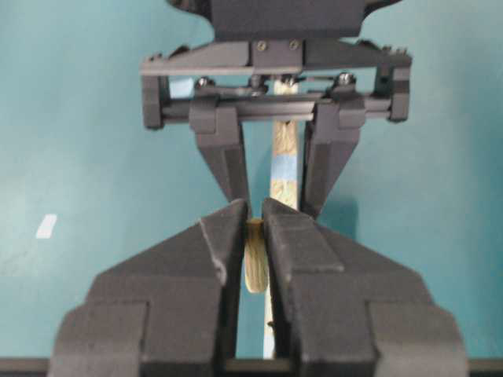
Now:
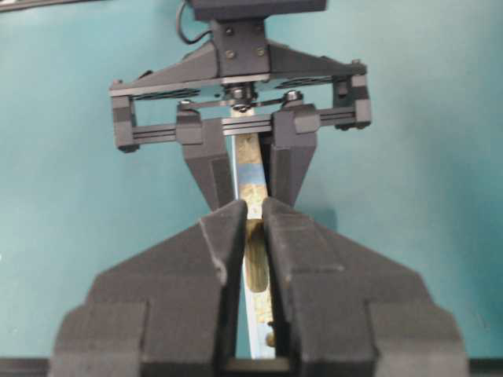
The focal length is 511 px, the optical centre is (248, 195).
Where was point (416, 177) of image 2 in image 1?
[456, 175]
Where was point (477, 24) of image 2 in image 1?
out of view
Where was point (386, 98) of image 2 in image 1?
[434, 77]
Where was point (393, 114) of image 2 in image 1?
[440, 97]
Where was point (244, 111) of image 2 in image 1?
moved
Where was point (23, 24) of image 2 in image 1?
out of view
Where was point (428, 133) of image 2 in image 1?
[474, 124]
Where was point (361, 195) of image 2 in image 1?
[399, 189]
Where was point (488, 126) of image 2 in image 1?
out of view
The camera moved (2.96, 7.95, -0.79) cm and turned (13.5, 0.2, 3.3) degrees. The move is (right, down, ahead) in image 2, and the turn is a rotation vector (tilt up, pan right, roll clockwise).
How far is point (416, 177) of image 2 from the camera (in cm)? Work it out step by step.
Match in image 1: (456, 175)
Lens distortion: small
With the camera's turn undone = (456, 175) rotated by (-13.5, -0.2, -3.3) degrees = (459, 284)
Disparity in y = 284 - 177 = 107 px
Pixels from centre = 284 - 195 = 89 px
Depth = (focal length * move down - pixels from centre * move ahead) / disparity = (511 * 7.95 - 89 * (-0.79)) / 107 = (4062.45 - (-70.31)) / 107 = 4132.76 / 107 = 38.6 cm
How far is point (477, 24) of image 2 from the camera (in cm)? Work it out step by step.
Match in image 1: out of view, so can't triangulate
Depth ~ 47.9 cm
